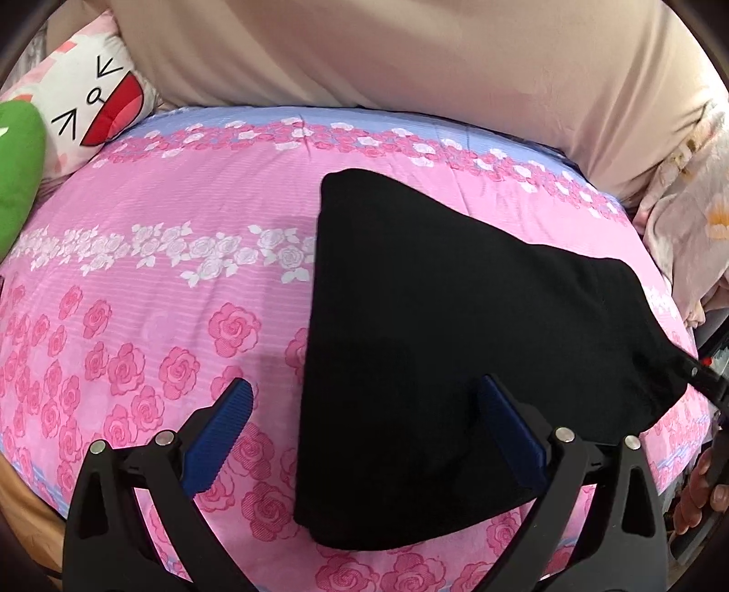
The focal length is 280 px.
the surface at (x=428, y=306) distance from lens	0.164 meters
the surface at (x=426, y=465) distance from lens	0.118 meters
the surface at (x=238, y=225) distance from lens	0.230 meters
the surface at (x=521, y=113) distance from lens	0.390 meters
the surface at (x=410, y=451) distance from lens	0.121 meters
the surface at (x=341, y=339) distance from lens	0.154 meters
